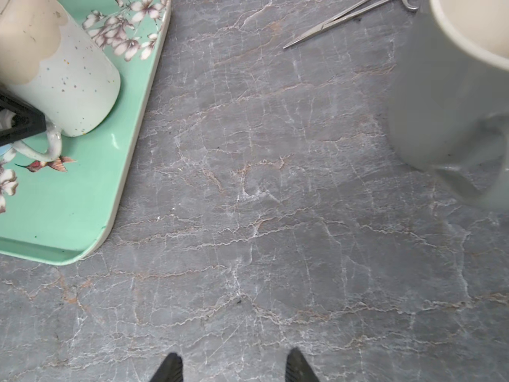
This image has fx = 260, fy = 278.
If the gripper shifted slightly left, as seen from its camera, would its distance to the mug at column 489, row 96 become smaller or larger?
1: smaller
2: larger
2: larger
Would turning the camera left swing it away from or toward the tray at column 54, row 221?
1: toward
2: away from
1: toward
